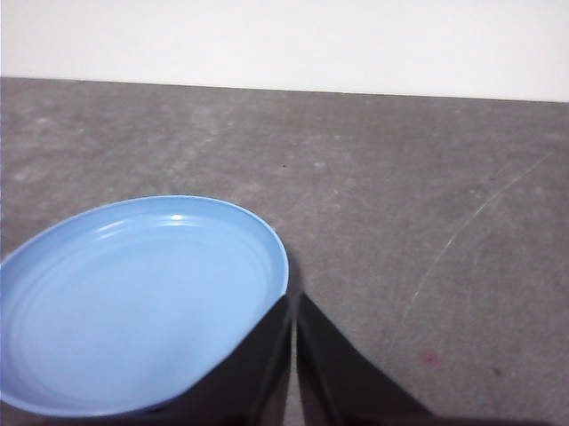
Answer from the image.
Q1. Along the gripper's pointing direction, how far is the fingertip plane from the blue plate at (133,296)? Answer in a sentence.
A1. Along where the gripper points, the separation between its tips and the blue plate at (133,296) is 5.6 in.

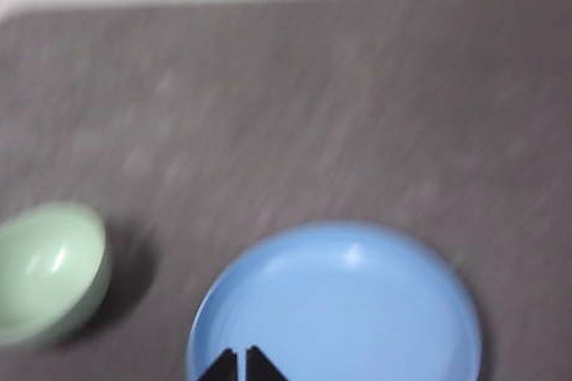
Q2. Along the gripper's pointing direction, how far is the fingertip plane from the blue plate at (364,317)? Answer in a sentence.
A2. Along where the gripper points, the separation between its tips and the blue plate at (364,317) is 10.2 in.

